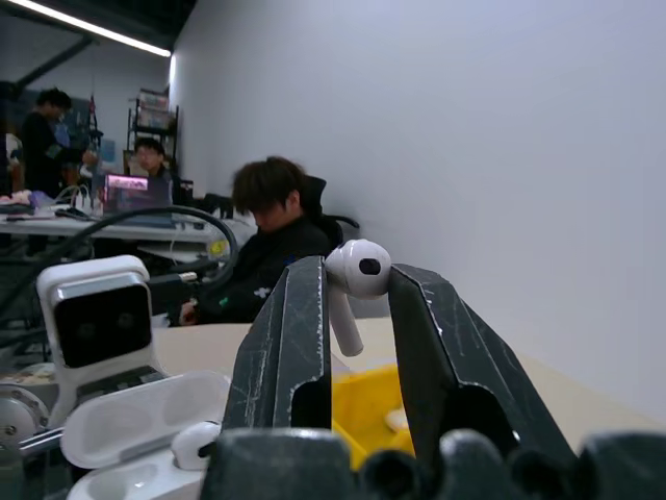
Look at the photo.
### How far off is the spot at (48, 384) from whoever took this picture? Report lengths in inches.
9.3

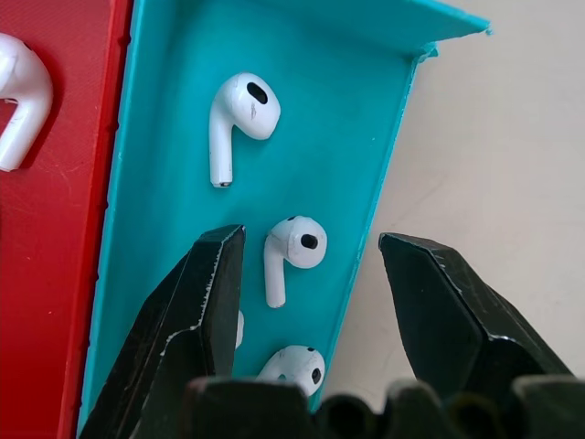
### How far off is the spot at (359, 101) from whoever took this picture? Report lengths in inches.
4.4

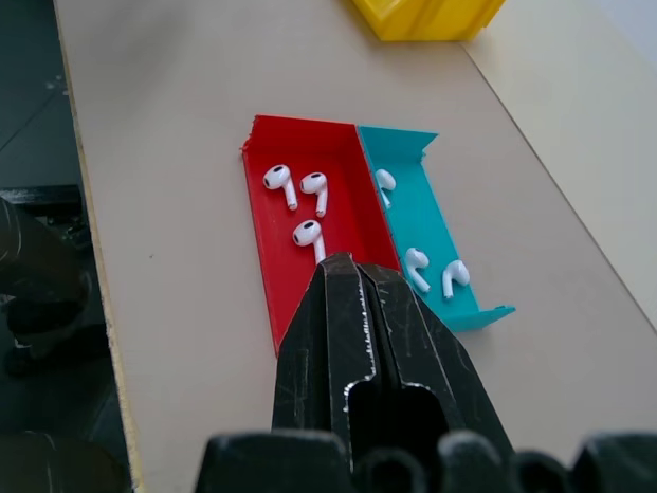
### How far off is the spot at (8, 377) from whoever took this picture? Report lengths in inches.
31.1

